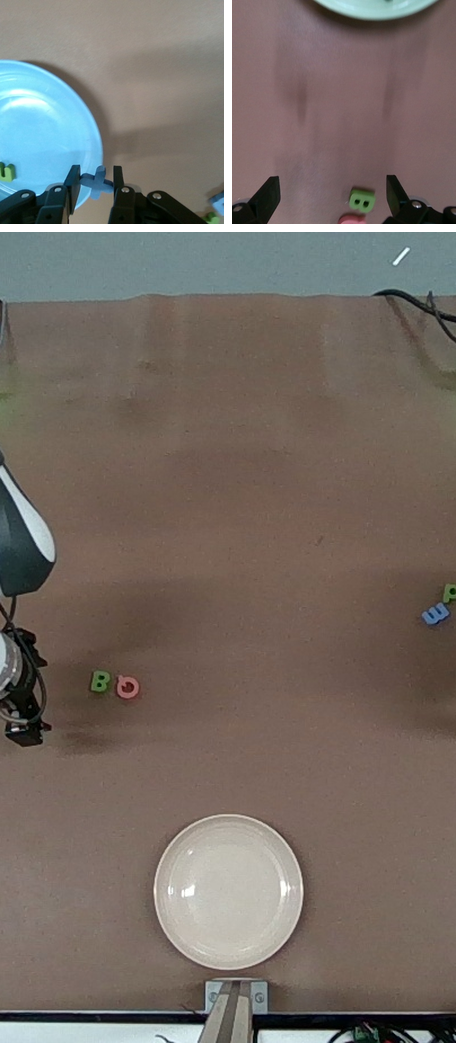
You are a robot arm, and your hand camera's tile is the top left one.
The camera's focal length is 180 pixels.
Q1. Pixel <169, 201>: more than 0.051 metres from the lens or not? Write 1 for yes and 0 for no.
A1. 1

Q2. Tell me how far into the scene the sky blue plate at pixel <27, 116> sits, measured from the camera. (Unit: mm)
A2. 212 millimetres

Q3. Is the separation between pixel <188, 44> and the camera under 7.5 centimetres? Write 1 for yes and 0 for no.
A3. 0

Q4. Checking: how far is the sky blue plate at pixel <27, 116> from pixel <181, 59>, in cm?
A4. 18.5 centimetres

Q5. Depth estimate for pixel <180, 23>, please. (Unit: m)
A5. 0.181 metres

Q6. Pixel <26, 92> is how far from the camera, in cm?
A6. 20.5 centimetres

